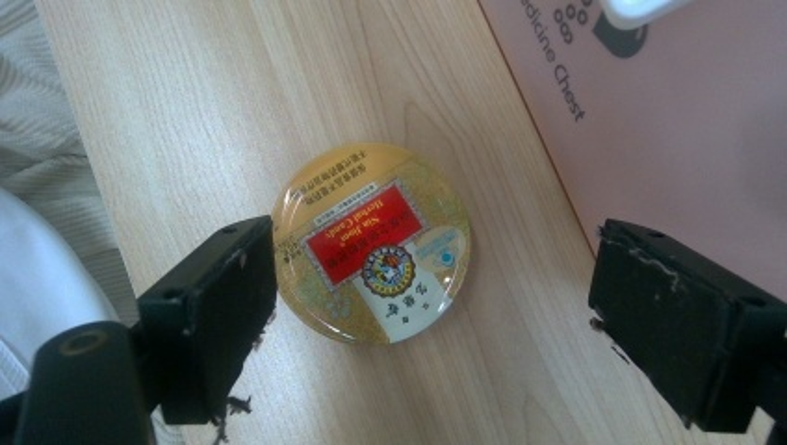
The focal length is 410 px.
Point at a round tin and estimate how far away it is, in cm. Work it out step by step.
Pixel: (372, 227)
Endpoints: (371, 143), (371, 342)
Span in the image = 342 − 143 = 199 px
Physical span ≈ 6.8 cm
Distance = focal length × physical span / span in the image = 410 × 6.8 / 199 = 14.0 cm
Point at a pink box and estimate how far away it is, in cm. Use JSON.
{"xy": [657, 99], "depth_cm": 10.4}
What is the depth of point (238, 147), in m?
0.161
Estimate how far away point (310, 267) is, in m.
0.137
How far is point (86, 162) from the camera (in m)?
0.222
